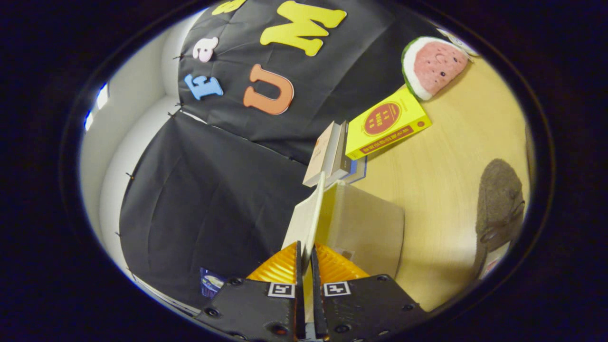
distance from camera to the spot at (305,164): 114.2 centimeters.
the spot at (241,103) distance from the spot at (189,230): 101.8 centimeters.
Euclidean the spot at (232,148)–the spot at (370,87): 97.2 centimeters.
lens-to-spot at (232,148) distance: 99.2 centimeters.
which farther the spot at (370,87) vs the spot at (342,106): The spot at (342,106).
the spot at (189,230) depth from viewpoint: 71.0 centimeters.
